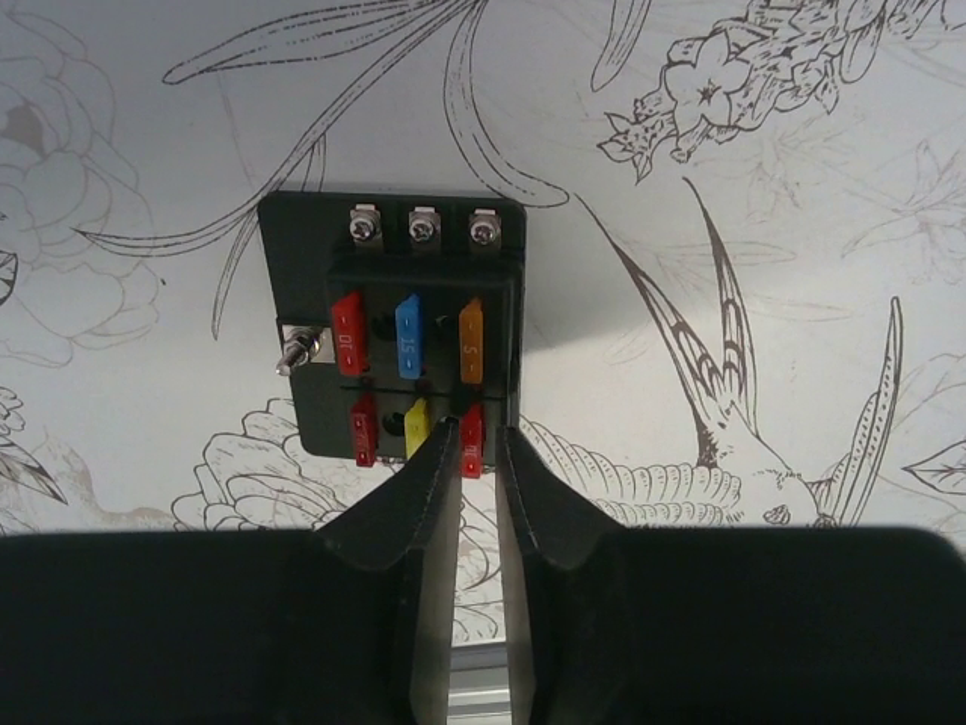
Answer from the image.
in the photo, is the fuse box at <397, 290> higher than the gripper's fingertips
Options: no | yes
yes
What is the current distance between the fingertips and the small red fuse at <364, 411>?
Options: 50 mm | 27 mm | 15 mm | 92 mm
27 mm
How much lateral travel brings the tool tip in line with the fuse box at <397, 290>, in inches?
0.6 in left.
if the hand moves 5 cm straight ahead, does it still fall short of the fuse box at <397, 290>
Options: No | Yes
No
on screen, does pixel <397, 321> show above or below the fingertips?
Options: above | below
above
